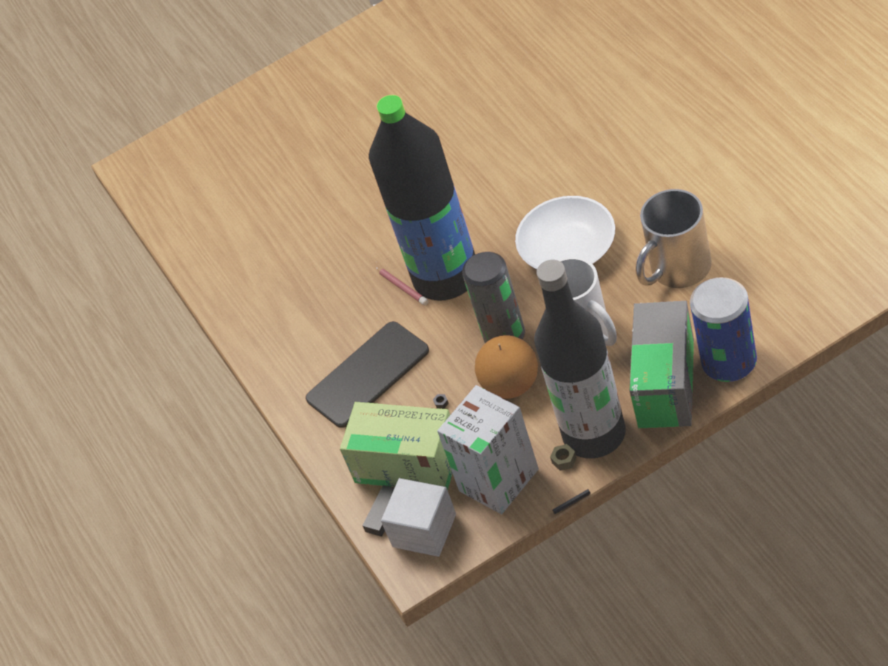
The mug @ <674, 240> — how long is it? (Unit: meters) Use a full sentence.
The longest visible dimension of the mug @ <674, 240> is 0.12 meters.
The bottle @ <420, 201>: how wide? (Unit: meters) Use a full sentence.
The bottle @ <420, 201> measures 0.09 meters across.
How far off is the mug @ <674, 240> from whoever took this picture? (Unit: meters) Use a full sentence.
Along the camera's viewing axis, the mug @ <674, 240> is 2.43 meters out.
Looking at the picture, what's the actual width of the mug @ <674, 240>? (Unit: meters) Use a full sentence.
The mug @ <674, 240> is approximately 0.08 meters in width.
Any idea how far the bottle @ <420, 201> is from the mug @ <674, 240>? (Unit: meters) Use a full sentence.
The direct distance between the bottle @ <420, 201> and the mug @ <674, 240> works out to 0.31 meters.
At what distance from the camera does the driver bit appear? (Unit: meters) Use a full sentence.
The estimated depth of the driver bit from the camera is 2.33 meters.
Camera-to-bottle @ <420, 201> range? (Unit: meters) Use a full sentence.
The distance from the camera to the bottle @ <420, 201> is 2.42 meters.
